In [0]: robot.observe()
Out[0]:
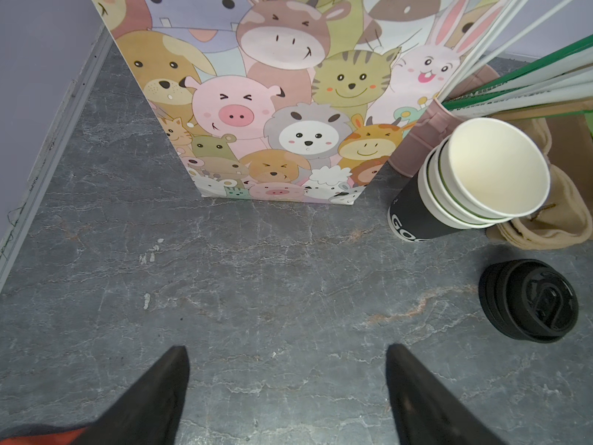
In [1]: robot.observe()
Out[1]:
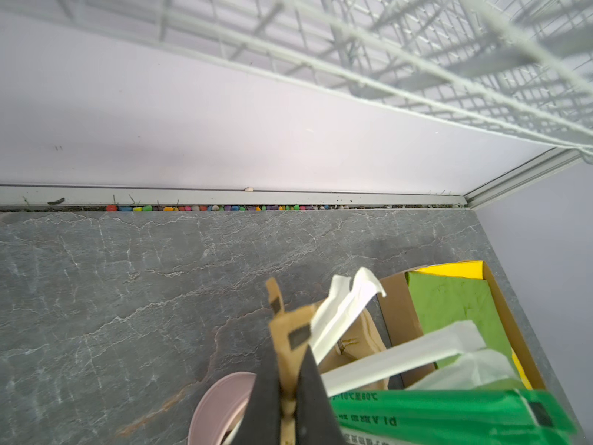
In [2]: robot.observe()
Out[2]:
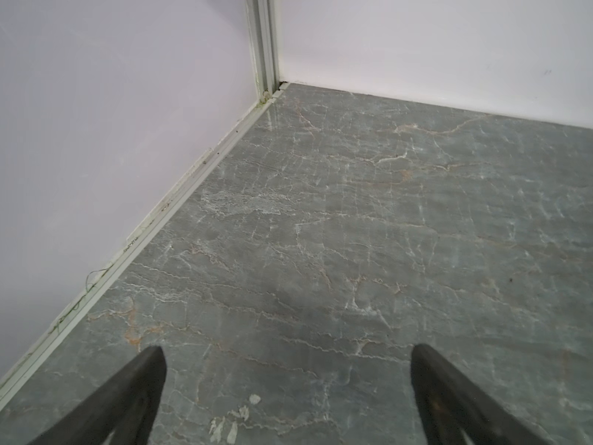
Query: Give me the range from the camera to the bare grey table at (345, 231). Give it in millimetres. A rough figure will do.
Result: 249 mm.
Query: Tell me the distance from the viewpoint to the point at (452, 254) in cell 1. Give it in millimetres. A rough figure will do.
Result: 502 mm.
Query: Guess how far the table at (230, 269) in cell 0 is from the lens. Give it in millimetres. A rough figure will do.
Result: 310 mm.
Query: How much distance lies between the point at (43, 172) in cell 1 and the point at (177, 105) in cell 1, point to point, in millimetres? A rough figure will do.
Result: 161 mm.
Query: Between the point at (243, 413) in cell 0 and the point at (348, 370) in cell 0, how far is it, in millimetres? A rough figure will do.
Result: 125 mm.
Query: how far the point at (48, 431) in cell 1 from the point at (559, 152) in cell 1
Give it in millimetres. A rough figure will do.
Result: 826 mm.
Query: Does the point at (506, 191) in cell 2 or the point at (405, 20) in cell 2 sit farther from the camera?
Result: The point at (405, 20) in cell 2.
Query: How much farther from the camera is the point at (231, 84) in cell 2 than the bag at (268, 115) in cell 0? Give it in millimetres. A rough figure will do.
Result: 203 mm.
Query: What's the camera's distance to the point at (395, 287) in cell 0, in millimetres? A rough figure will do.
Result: 330 mm.
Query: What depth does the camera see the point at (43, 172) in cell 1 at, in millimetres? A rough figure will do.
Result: 239 mm.
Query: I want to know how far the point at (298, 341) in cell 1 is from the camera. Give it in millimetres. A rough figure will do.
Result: 77 mm.
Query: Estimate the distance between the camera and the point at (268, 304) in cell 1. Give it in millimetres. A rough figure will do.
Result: 299 mm.
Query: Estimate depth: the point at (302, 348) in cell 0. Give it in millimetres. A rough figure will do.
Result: 295 mm.
